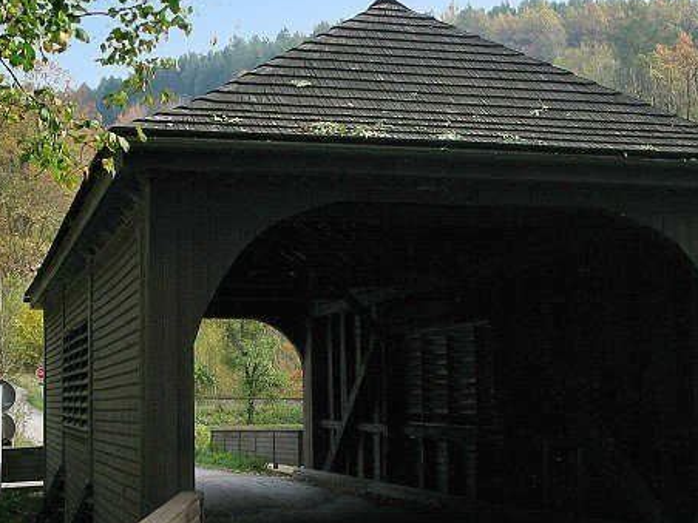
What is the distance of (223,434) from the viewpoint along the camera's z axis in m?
40.1

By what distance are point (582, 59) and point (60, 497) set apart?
36675mm

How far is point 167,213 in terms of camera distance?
10027 millimetres

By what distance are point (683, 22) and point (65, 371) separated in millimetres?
42588

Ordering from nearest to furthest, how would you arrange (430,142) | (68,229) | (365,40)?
(430,142) → (365,40) → (68,229)

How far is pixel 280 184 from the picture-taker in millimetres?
10284

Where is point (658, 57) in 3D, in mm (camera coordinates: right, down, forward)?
(9261, -6101, 40370)

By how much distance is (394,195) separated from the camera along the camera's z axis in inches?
409

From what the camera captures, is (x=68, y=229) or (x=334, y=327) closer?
(x=68, y=229)

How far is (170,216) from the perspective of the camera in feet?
32.9

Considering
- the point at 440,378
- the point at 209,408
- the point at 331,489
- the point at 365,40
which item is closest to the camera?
the point at 365,40

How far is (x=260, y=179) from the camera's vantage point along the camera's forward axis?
1025 centimetres

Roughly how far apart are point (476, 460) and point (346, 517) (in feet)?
5.42

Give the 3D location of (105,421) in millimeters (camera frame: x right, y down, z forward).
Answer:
(-2387, 1583, 13591)

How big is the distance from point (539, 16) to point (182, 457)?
178 ft

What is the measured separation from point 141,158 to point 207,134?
1.63ft

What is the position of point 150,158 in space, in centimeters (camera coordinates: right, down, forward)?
(-139, -73, 972)

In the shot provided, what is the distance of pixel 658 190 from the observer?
1081 cm

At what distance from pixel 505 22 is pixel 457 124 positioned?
5335 centimetres

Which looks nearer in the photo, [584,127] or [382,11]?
[584,127]

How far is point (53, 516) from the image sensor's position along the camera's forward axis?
20.4 m

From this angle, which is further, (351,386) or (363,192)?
(351,386)

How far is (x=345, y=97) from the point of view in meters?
10.7
